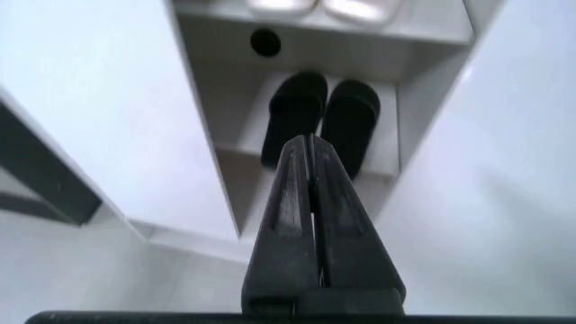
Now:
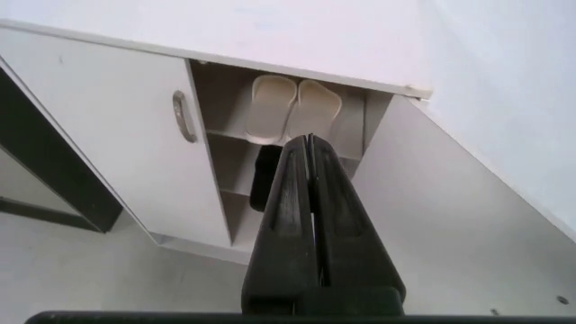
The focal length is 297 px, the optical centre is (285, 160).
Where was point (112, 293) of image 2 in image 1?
[84, 303]
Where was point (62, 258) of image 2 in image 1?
[27, 258]
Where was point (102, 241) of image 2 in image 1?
[77, 235]
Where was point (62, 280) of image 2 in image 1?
[23, 285]
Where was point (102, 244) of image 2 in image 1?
[77, 239]
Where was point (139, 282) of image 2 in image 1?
[119, 287]
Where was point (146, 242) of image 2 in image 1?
[131, 237]
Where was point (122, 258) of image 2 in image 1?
[100, 257]
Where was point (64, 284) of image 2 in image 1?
[24, 291]
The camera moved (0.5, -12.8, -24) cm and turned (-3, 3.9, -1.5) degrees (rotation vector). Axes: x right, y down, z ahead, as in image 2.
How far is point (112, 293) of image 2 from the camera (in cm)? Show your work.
Same point in image 1: (84, 303)
Lens distortion: small
Corrected for the turn = (84, 303) rotated by (3, -3.9, 1.5) degrees = (55, 285)
Parallax in x = 55 - 112 = -57 px
Pixels from centre = 55 - 285 = -230 px
Depth = (focal length × move right - pixels from centre × move ahead) / parallax = (297 × 0.5 - (-230) × (-24)) / (-57) = (148.5 - 5520) / (-57) = -5371.5 / (-57) = 94.2 cm
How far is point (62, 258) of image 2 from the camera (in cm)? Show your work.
Same point in image 1: (27, 258)
Lens distortion: small
Corrected for the turn = (27, 258) rotated by (3, -3.9, 1.5) degrees = (-9, 239)
Parallax in x = -9 - 62 = -71 px
Pixels from centre = -9 - 285 = -294 px
Depth = (focal length × move right - pixels from centre × move ahead) / parallax = (297 × 0.5 - (-294) × (-24)) / (-71) = (148.5 - 7056) / (-71) = -6907.5 / (-71) = 97.3 cm
